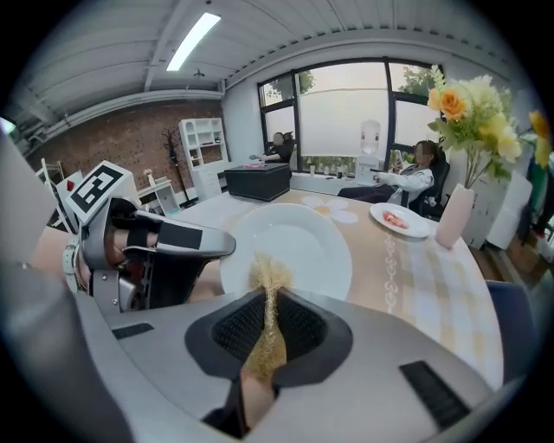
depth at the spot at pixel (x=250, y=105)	2.22 m.
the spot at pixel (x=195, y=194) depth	2.83 m.
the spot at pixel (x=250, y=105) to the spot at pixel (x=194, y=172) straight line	1.92 m.
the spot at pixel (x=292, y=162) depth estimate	2.67 m.
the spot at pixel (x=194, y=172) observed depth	2.48 m.
